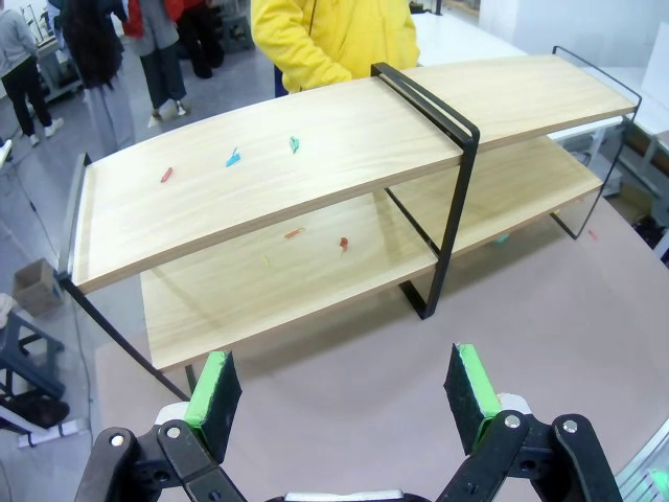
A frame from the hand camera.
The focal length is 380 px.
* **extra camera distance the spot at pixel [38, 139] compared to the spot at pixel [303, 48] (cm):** 217.9
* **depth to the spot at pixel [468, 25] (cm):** 149.8
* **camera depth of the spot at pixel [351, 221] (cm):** 55.6
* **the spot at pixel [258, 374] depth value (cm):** 58.0
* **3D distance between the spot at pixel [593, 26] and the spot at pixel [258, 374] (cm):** 236.5
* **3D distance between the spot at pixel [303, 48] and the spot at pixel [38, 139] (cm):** 370.9
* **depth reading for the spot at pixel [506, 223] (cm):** 53.7
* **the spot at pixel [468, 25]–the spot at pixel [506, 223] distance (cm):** 147.4
